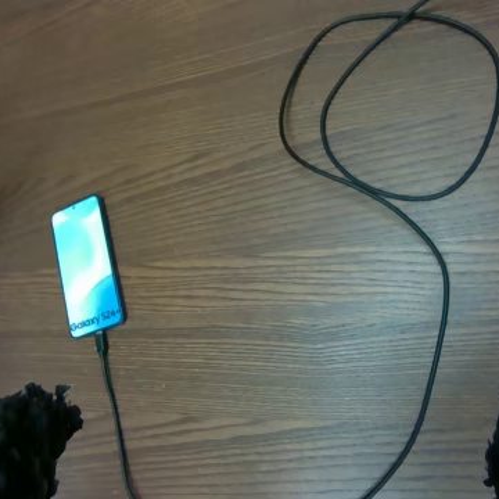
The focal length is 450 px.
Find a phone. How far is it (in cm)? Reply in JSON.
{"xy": [90, 286], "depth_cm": 51.5}
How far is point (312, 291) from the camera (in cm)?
44.1
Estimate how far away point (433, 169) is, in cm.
42.1
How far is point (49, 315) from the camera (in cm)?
54.0
